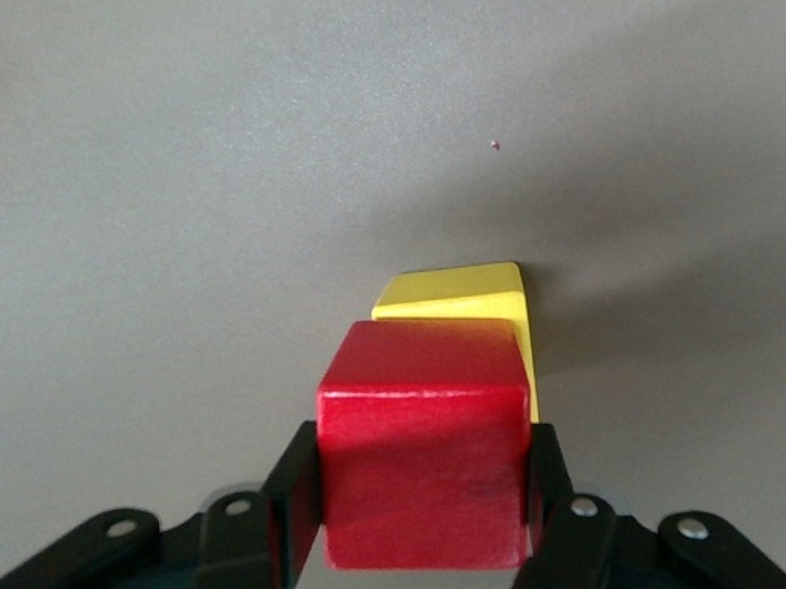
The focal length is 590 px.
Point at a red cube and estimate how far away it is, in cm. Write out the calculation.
Position in the image: (421, 447)
Edges: (317, 444), (529, 444)
Span in pixels = 529 − 317 = 212 px
True span ≈ 5.0 cm
Distance = focal length × true span / span in pixels = 590 × 5.0 / 212 = 13.9 cm
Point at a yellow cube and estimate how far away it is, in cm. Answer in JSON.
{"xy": [468, 305], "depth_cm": 18.7}
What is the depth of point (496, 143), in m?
0.220
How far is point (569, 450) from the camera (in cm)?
24.1
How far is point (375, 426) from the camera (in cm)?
13.8
